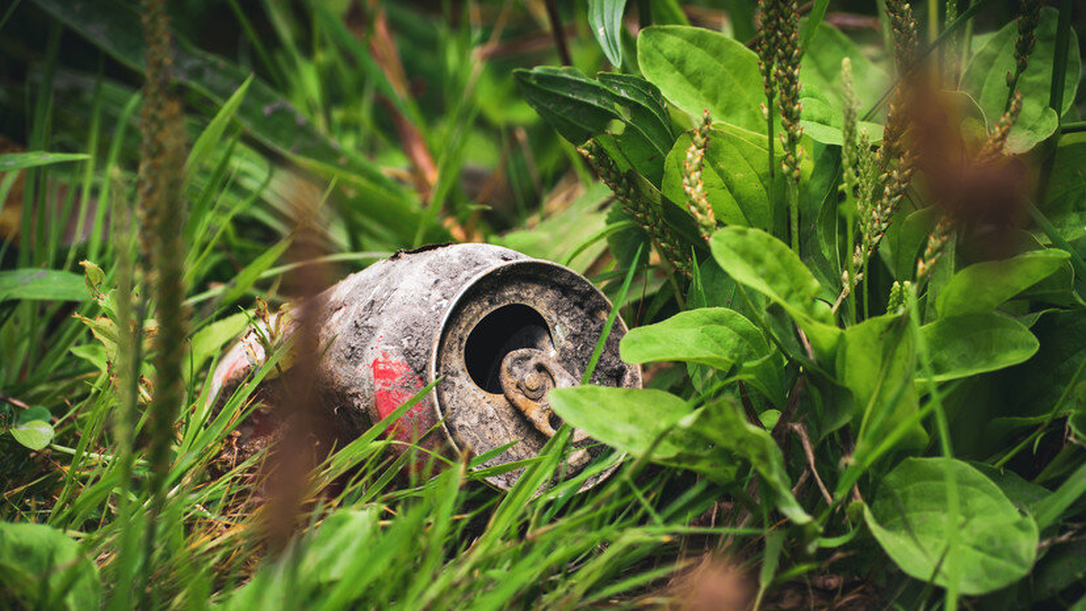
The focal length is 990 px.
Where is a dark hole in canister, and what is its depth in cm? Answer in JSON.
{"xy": [502, 342], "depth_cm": 25.4}
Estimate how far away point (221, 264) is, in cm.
34.9
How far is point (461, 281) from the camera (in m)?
0.231
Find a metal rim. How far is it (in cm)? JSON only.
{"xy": [453, 310], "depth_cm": 22.8}
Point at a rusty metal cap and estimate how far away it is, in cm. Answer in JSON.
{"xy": [521, 362], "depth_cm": 23.7}
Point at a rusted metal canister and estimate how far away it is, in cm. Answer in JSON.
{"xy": [460, 347], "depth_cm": 23.1}
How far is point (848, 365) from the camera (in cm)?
20.1
